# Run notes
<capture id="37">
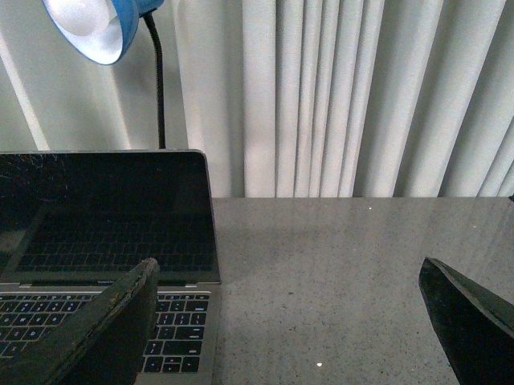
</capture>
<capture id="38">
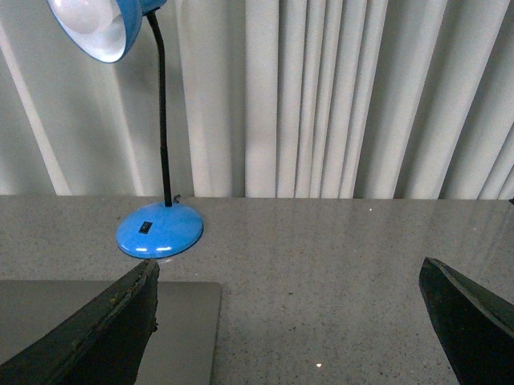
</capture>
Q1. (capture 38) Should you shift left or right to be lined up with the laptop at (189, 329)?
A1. Left

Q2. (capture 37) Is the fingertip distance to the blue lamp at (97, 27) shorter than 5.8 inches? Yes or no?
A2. No

